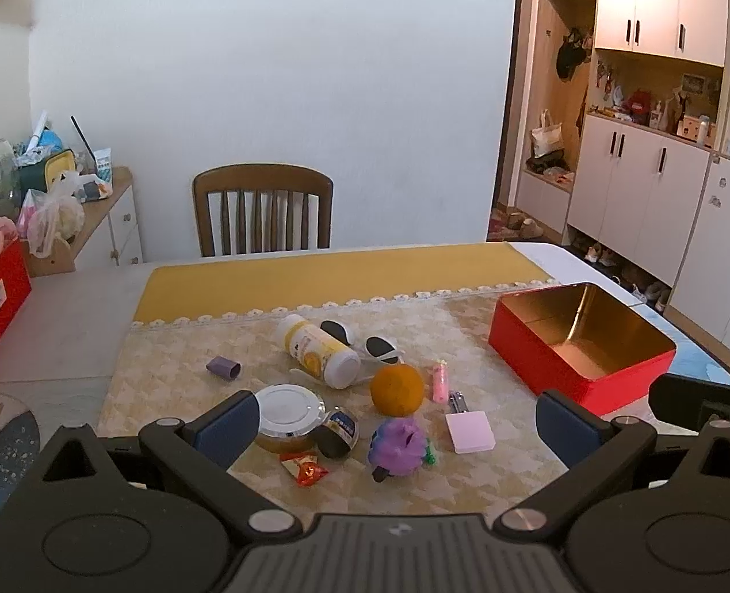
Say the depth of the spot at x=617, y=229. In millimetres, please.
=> 2261 mm.
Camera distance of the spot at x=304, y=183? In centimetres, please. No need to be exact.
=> 120 cm.
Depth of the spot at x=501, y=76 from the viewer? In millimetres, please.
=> 1338 mm.
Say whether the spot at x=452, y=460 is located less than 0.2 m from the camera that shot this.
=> No.
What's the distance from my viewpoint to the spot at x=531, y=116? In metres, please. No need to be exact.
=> 2.92 m.
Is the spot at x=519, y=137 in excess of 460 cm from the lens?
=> No.
